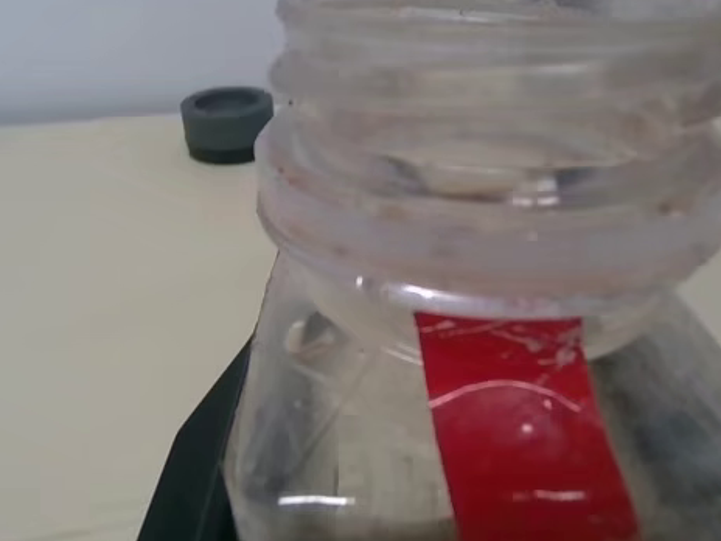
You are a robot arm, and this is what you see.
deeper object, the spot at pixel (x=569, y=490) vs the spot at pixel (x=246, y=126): The spot at pixel (x=246, y=126).
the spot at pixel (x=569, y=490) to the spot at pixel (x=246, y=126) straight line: 0.397 meters.
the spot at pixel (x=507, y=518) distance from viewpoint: 0.065 meters.
